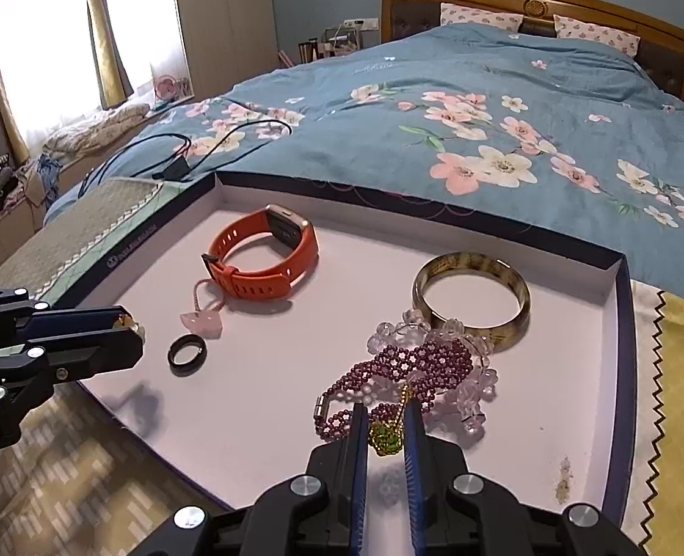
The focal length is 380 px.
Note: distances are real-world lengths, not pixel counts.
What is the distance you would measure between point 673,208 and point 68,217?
2.831 feet

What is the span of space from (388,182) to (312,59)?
7.068ft

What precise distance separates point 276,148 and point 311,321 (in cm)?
41.0

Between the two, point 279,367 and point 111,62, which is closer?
point 279,367

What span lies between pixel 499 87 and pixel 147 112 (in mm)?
2072

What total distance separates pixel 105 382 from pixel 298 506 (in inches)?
6.56

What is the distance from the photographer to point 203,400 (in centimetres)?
16.3

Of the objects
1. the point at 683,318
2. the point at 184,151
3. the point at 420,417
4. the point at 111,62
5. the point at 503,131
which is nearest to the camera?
the point at 420,417

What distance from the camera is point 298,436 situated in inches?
5.70

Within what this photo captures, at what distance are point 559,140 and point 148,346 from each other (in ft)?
2.34

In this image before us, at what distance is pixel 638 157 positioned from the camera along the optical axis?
1.911ft

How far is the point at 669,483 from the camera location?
9.5cm

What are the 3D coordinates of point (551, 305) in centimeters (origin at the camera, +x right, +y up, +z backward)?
(11.3, -1.3, -18.0)

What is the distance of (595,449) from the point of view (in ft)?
0.38

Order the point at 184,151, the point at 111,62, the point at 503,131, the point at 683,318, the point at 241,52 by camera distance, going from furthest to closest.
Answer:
the point at 241,52
the point at 111,62
the point at 184,151
the point at 503,131
the point at 683,318

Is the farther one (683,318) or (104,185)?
(104,185)

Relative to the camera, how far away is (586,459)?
4.56 inches

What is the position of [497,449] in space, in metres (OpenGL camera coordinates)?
(0.061, -0.067, -0.128)

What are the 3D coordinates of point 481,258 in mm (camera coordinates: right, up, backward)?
(78, 12, -202)

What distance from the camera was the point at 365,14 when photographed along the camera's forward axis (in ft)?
6.62

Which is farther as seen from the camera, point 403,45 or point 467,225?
point 403,45

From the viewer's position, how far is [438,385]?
136 millimetres

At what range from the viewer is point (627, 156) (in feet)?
1.91
